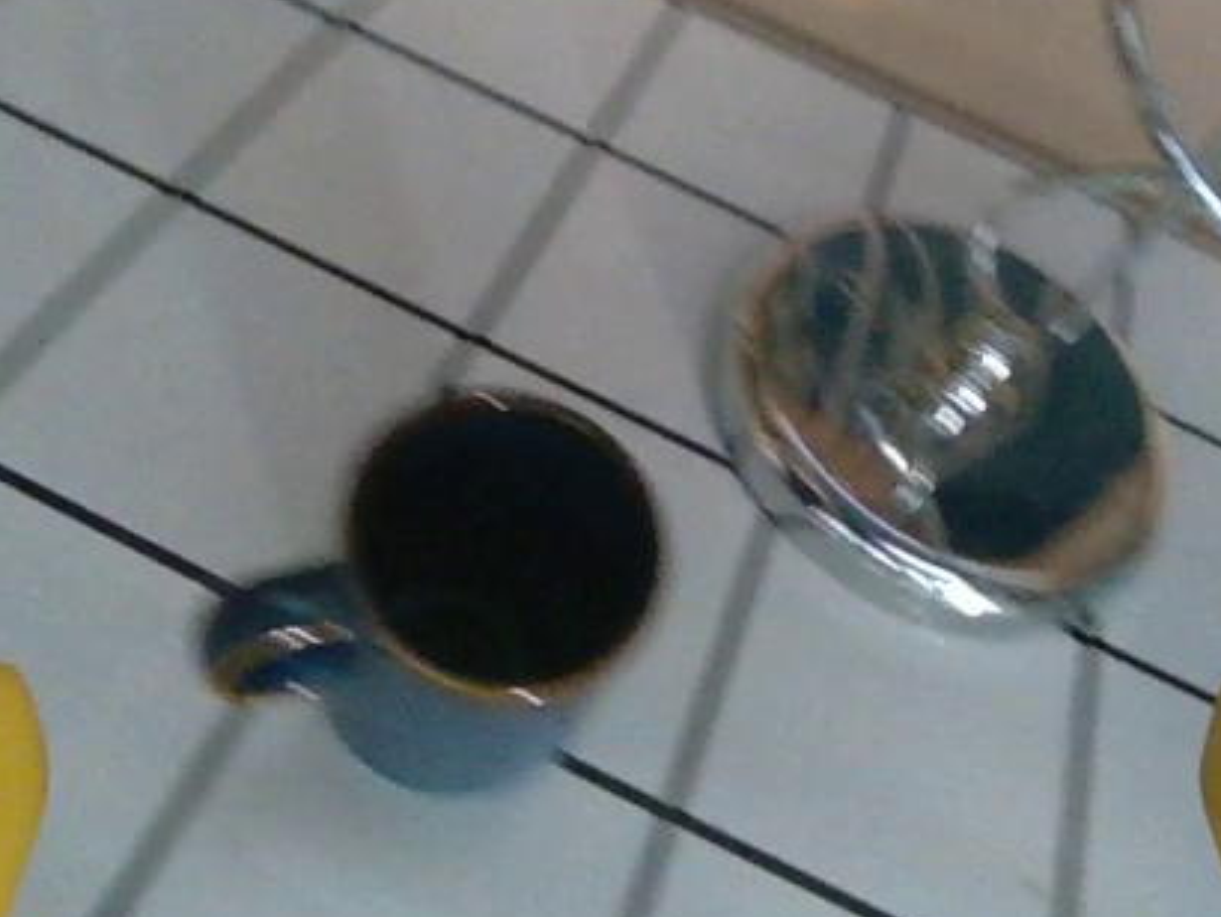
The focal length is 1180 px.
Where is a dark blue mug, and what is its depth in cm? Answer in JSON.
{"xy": [495, 582], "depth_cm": 27.9}
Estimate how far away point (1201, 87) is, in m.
0.465
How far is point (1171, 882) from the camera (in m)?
0.299
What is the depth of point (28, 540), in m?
0.277
